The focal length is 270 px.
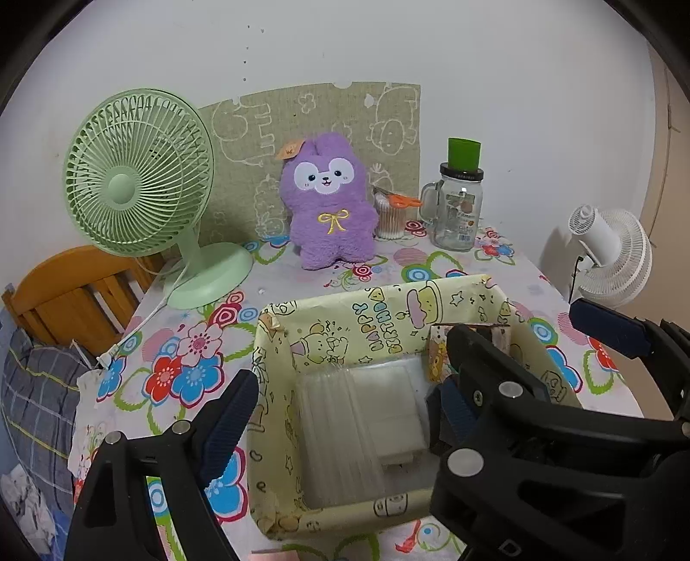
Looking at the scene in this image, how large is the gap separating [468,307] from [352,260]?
0.217m

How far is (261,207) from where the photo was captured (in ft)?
1.510

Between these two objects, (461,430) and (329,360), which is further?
(329,360)

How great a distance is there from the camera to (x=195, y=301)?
1.156 ft

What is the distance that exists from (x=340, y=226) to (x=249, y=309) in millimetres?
172

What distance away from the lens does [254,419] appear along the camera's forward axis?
0.416 feet

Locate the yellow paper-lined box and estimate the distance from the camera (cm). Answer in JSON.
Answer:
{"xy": [380, 328], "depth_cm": 21.8}

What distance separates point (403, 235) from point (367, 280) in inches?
5.96

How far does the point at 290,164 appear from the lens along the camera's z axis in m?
0.365

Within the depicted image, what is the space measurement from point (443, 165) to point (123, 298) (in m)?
0.740

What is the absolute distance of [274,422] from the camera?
5.70 inches

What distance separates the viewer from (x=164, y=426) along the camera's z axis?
210mm

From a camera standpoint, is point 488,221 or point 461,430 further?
point 488,221

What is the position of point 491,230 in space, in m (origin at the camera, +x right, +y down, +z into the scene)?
(0.296, -0.148, 0.476)

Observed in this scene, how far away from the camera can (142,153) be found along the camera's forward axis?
0.583 ft

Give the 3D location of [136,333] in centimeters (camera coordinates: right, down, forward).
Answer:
(-32.8, 4.9, 31.5)

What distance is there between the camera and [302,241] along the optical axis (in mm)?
379

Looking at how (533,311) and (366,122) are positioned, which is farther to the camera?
(366,122)
